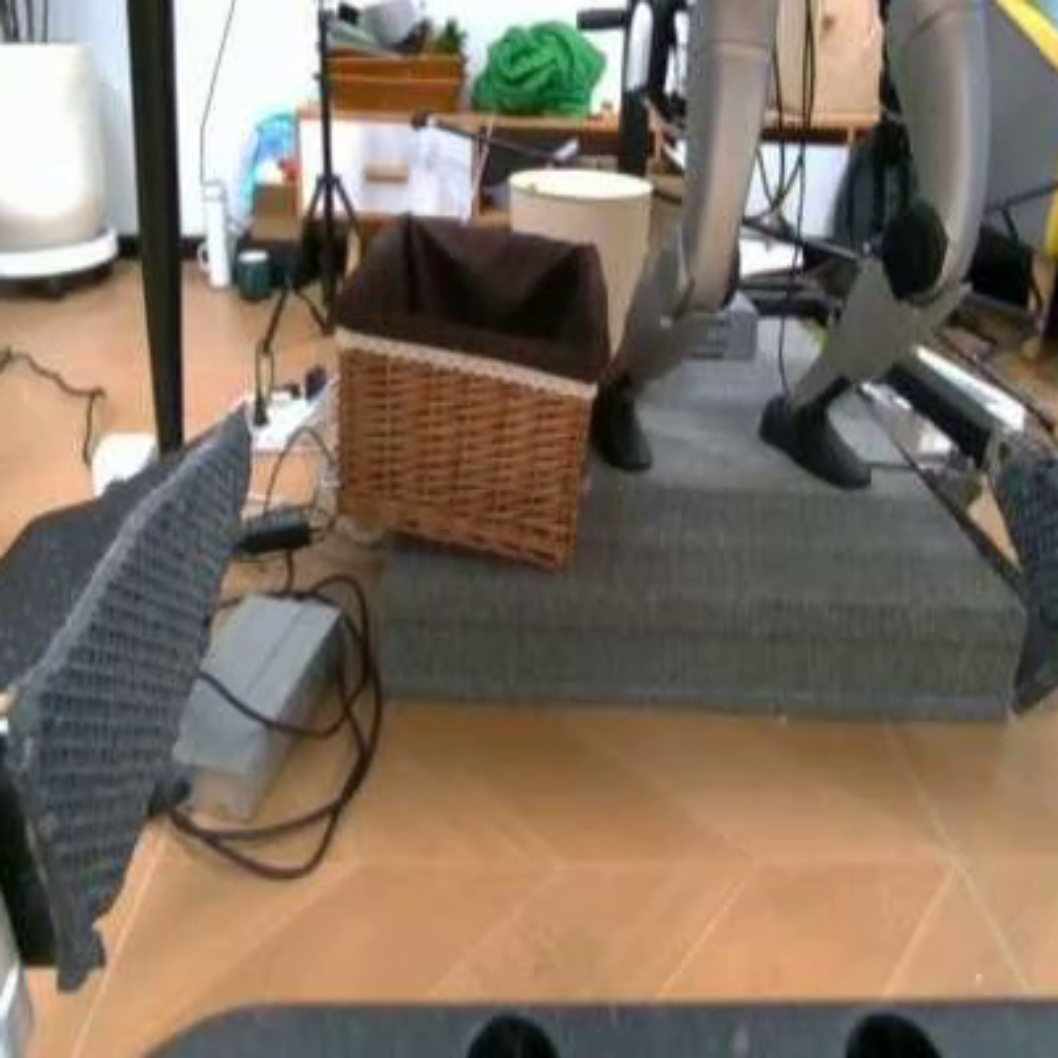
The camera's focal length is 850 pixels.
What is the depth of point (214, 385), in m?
1.819
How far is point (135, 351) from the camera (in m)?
1.971
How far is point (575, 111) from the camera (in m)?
2.304
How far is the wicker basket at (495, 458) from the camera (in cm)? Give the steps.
Physical span: about 29.0 cm
Endpoints: (339, 426), (581, 476)
Span in the image = sqrt((581 - 339)^2 + (476 - 426)^2) = 247 px
Depth = focal length * physical span / span in the image = 850 * 29.0 / 247 = 99.8 cm
